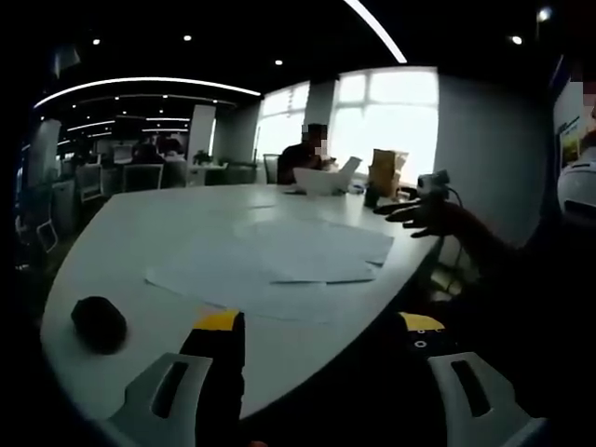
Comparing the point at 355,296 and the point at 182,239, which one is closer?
the point at 355,296

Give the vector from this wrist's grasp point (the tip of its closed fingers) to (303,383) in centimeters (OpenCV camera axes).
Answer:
(-0.7, 9.3, 0.9)

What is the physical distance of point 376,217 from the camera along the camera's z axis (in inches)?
32.42

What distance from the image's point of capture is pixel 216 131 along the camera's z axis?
631.6cm

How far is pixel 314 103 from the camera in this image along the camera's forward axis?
3187 millimetres

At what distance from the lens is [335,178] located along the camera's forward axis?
1.316 metres

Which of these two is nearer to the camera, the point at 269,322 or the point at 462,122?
the point at 269,322

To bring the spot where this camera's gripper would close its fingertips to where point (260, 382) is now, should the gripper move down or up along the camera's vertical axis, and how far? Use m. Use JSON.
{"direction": "down", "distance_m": 0.089}

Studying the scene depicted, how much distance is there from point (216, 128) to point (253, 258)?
7.974 metres

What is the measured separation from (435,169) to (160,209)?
2519 mm

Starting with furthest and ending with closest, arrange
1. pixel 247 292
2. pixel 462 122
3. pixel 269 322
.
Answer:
pixel 462 122
pixel 247 292
pixel 269 322

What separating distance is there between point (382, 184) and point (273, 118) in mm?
3550

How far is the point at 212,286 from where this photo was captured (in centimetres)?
24.6

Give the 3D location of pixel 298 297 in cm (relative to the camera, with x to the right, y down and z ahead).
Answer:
(-2.1, 10.3, 26.0)

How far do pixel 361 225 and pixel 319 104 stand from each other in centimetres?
326.3

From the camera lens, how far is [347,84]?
2683 millimetres

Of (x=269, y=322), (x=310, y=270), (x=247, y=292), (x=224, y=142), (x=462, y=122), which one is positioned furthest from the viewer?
(x=224, y=142)

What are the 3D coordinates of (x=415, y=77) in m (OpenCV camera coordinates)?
(1.430, -2.046, 1.896)

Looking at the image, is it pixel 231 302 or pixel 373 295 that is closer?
pixel 231 302

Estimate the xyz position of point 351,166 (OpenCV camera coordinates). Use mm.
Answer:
(263, -400, 1308)

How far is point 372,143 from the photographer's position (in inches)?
100.68

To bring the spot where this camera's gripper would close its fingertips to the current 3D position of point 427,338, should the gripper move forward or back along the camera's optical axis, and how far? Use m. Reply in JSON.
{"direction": "back", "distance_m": 0.050}

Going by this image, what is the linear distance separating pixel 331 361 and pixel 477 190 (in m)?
2.403

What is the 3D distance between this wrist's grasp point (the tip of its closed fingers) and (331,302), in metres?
0.149

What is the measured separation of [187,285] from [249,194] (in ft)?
2.537

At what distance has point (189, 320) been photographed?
0.567ft

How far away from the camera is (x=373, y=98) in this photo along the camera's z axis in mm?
2422
